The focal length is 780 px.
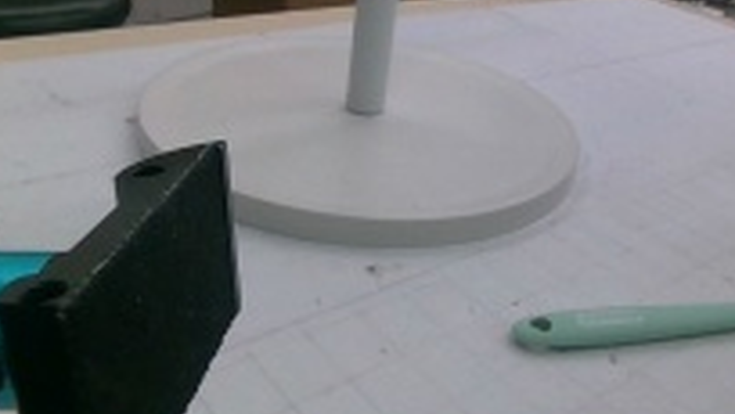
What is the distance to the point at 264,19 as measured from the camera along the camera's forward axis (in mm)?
533

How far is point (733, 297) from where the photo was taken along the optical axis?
287mm

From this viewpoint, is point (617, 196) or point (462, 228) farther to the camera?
point (617, 196)

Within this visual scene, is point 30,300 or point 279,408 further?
point 279,408

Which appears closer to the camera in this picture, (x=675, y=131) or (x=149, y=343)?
(x=149, y=343)

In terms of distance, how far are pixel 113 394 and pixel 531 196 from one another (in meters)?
0.263

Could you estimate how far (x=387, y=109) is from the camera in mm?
382

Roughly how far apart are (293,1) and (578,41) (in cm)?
132.4

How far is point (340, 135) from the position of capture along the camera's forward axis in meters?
0.354

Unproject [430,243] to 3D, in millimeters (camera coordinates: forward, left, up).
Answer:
(300, -25, -13)

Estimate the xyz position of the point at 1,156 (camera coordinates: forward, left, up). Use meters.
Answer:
(0.334, 0.147, 0.021)

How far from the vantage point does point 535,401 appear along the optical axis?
0.233 m

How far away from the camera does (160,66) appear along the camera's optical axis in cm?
43.3

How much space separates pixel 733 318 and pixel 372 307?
129 millimetres

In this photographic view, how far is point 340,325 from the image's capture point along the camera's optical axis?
0.257 m

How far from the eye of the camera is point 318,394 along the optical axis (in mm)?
230

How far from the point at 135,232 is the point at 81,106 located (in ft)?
1.077

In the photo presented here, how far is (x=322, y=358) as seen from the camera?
0.244 meters

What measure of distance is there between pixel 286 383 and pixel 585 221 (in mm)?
156

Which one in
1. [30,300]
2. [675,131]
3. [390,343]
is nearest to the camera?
[30,300]

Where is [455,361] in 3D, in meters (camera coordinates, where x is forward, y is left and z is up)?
(0.245, -0.028, -0.048)

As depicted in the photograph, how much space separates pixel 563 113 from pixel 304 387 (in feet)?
0.844

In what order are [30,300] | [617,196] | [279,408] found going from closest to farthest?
[30,300] → [279,408] → [617,196]
